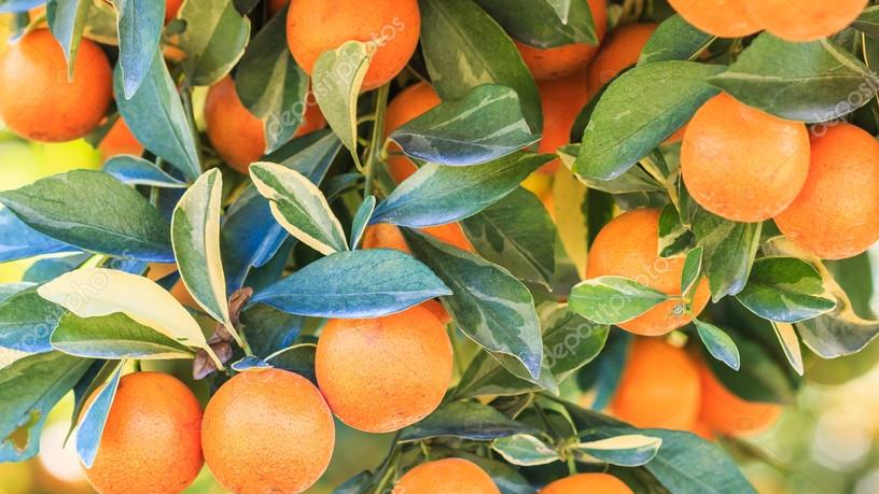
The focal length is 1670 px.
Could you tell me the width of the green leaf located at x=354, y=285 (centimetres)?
around 2.1 centimetres
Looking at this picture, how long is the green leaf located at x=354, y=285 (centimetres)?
around 6.0 centimetres
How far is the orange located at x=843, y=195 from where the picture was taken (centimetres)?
around 51.4 centimetres
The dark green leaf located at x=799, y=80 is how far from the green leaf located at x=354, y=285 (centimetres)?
around 15.6 centimetres
